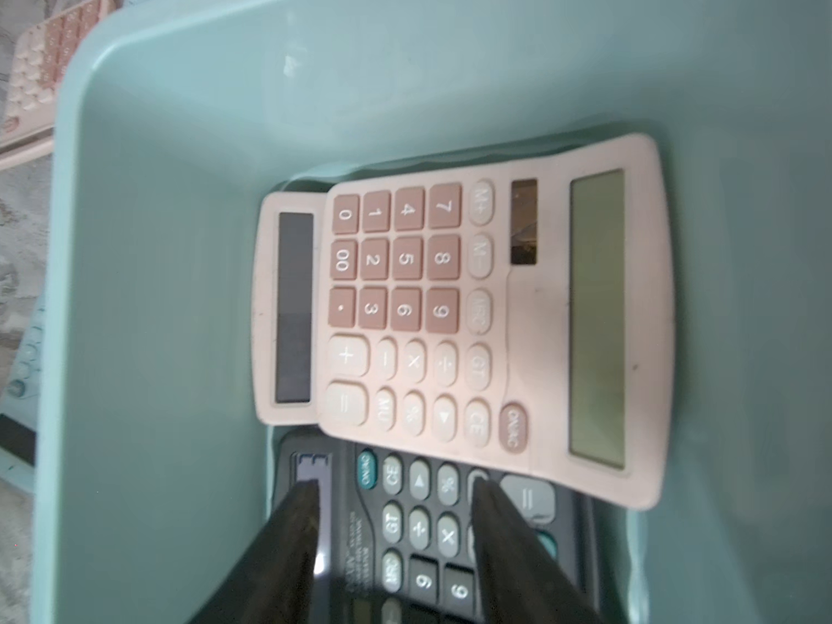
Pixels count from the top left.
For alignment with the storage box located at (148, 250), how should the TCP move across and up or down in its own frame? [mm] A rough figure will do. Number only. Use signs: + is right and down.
-97, -37
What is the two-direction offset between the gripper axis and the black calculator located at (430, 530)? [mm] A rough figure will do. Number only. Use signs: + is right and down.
14, 87
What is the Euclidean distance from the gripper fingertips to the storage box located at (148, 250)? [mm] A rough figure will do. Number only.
125
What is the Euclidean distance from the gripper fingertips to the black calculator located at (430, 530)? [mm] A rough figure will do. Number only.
100
